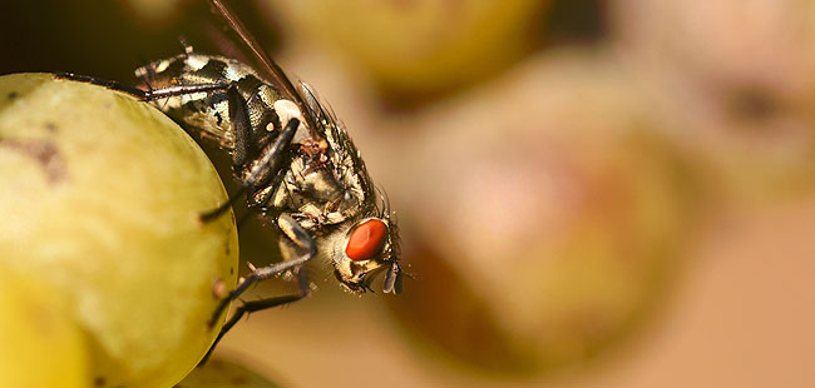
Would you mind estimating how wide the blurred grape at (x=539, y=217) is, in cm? Probably around 1.4 centimetres.
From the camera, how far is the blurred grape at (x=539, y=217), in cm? It's about 5.2 centimetres away.
